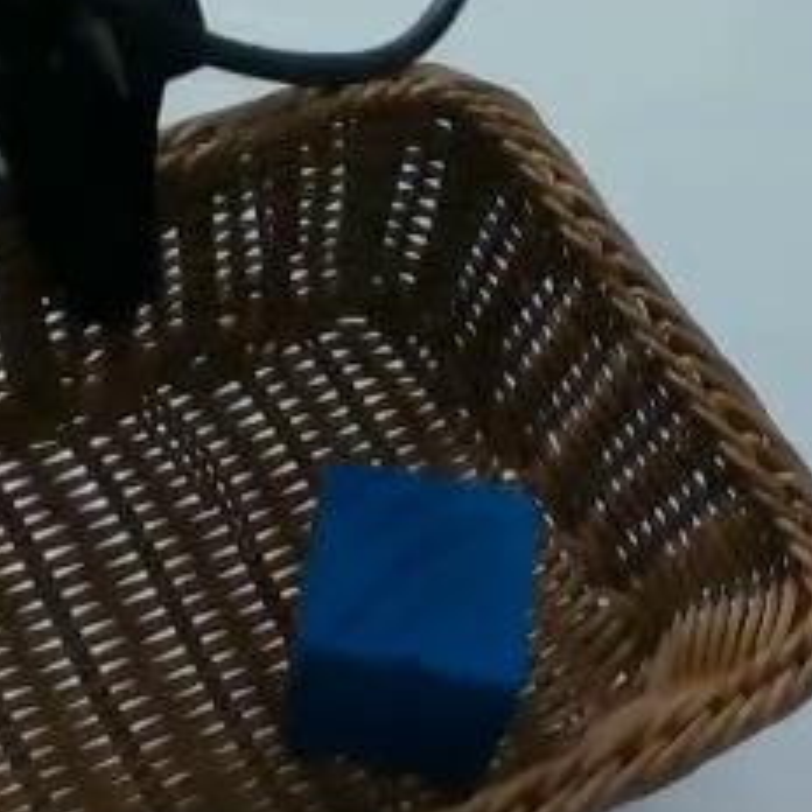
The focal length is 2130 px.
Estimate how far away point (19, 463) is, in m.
0.58
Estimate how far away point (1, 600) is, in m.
0.55
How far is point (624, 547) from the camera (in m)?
0.54
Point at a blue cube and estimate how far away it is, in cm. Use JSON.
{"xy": [414, 652], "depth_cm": 45.0}
